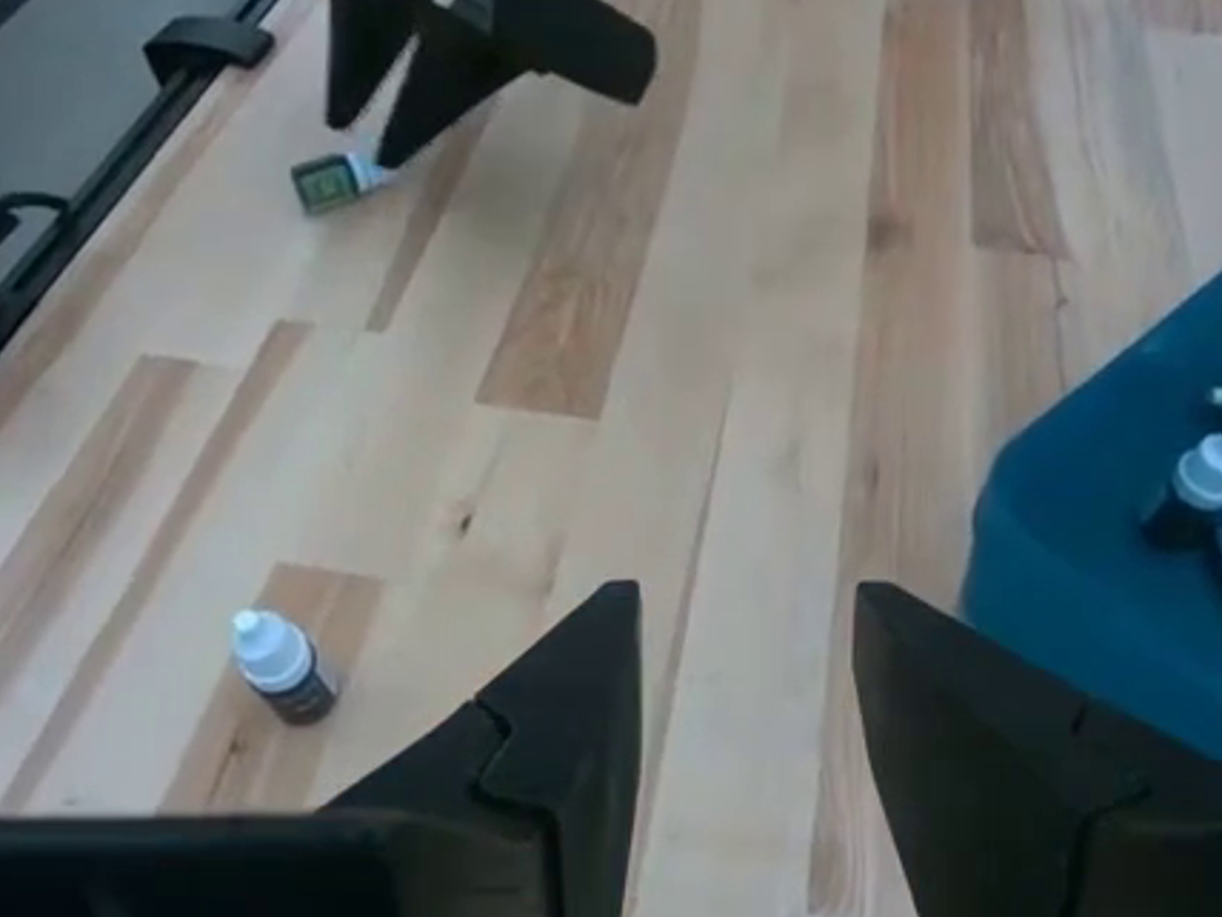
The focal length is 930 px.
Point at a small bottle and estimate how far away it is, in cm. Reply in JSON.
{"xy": [272, 649], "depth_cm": 24.0}
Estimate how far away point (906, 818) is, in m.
0.089
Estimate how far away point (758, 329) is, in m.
0.356
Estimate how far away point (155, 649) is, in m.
0.281
